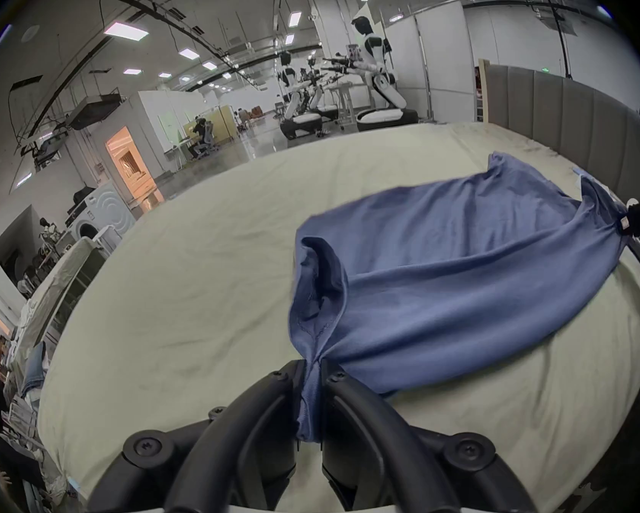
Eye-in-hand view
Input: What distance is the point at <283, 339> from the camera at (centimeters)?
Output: 21.3cm
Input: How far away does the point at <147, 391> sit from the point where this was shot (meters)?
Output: 0.182m
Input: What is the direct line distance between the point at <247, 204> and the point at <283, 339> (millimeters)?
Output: 393mm
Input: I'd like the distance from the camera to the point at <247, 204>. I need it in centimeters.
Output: 50.9cm
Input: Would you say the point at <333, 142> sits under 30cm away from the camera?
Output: Nope
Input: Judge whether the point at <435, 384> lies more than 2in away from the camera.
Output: Yep
